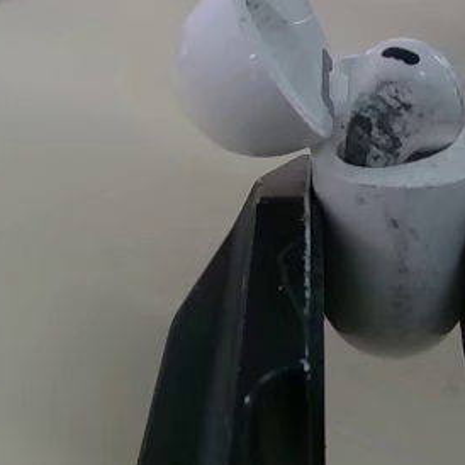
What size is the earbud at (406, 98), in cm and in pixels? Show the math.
Actual size ≈ 1.5 cm
Opposite edges: (400, 163), (413, 42)
Apparent size = √((413 − 400)² + (163 − 42)²) = 122 px
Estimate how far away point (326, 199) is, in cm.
7.7
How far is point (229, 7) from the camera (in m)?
0.067
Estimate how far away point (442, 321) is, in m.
0.081
